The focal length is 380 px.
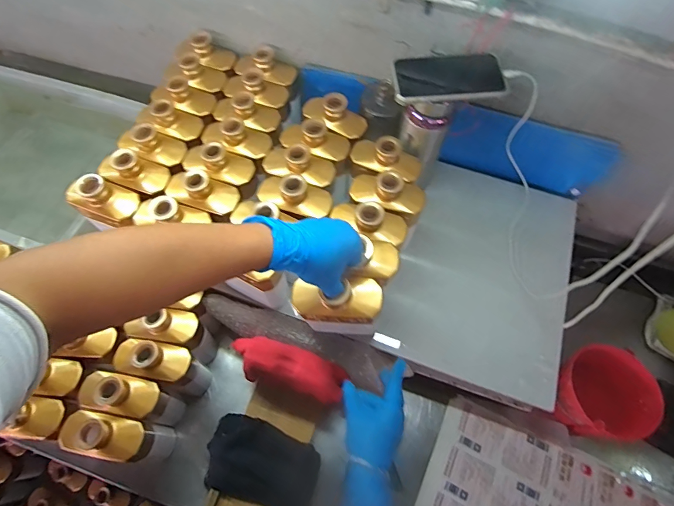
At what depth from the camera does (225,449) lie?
1.990 feet

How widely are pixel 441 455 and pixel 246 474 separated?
322mm

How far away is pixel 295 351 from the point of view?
23.02 inches

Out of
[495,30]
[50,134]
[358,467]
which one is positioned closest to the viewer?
[358,467]

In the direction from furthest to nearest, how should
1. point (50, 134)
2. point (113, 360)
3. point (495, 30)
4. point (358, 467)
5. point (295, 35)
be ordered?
point (50, 134) > point (295, 35) > point (113, 360) > point (495, 30) > point (358, 467)

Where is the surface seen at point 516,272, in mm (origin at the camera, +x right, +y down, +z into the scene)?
(304, 33, 654)

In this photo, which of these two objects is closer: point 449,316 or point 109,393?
point 109,393

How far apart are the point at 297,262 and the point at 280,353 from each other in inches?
10.20

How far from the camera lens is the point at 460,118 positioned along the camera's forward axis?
2.148ft

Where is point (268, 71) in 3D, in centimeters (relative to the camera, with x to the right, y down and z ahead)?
(-12.0, -31.7, 67.5)

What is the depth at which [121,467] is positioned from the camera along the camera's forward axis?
2.037 ft

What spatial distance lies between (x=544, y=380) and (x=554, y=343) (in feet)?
0.20

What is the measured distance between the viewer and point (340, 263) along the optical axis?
42.1 cm

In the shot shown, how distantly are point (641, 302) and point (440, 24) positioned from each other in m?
0.77

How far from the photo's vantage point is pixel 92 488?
976 millimetres

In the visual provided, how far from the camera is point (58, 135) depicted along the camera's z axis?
2.793ft

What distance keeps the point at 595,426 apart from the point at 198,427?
65.5 centimetres

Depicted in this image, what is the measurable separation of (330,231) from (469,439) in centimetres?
48.5

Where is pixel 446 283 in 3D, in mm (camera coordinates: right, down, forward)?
(194, 53, 682)

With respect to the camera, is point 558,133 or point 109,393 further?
point 558,133

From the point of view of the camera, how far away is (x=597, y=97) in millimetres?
573

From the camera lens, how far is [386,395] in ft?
1.62

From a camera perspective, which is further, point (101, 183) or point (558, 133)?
point (558, 133)
